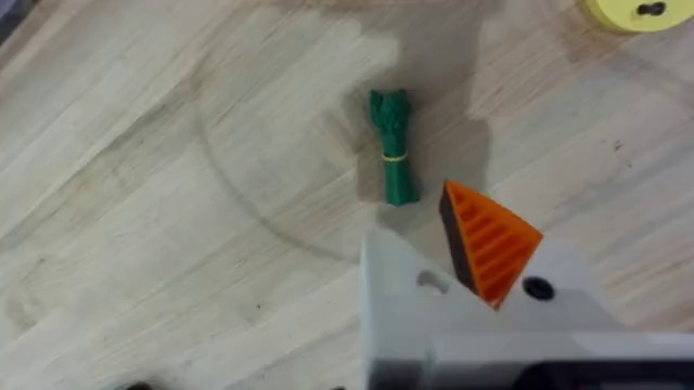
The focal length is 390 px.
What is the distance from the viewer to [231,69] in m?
0.346

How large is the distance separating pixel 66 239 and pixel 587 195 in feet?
1.633

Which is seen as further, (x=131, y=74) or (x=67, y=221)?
(x=67, y=221)

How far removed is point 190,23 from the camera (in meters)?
0.340

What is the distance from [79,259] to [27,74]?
0.183 meters

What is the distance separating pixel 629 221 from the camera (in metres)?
0.344

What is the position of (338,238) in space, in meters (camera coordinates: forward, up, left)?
(0.372, -0.037, 0.005)

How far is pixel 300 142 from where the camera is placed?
1.166 ft

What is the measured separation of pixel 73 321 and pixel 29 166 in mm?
168

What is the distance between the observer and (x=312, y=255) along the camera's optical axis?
37.8 cm

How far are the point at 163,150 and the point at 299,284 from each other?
18.1 cm

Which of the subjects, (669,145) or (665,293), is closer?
(669,145)

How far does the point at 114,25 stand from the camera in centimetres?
34.5

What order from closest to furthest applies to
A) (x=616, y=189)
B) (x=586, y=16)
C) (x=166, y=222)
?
(x=586, y=16)
(x=616, y=189)
(x=166, y=222)

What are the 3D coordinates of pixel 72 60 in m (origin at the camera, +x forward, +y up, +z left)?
(0.356, 0.126, 0.245)

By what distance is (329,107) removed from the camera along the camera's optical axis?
0.346 meters

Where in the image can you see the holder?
[401,293]

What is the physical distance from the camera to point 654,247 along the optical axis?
34.7 centimetres
